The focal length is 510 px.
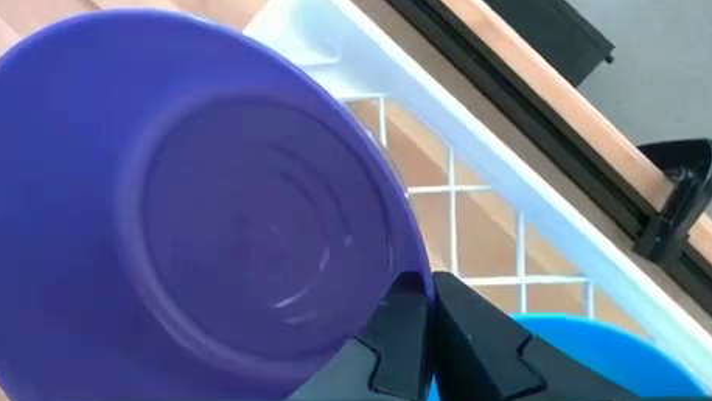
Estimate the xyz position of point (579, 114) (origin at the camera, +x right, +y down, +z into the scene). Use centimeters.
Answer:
(13.8, -5.3, 30.5)

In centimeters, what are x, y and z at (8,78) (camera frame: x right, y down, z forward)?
(-7.3, -2.6, 11.3)

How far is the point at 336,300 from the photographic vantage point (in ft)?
0.488

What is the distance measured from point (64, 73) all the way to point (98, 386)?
0.084 m

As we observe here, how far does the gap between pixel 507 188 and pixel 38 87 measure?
0.140 meters

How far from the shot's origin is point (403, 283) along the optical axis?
97 millimetres

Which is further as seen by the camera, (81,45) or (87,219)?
(87,219)

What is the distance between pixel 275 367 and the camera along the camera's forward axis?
6.07 inches

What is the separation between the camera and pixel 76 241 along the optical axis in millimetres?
147

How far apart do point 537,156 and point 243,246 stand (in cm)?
22.4

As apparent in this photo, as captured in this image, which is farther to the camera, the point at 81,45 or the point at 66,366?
the point at 66,366

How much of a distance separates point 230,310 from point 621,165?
255 mm

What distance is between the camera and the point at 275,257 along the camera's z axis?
15.3cm

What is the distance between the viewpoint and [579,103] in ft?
1.003

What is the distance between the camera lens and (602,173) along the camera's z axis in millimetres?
303

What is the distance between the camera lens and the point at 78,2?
1.165 ft

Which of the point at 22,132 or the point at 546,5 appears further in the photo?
the point at 546,5
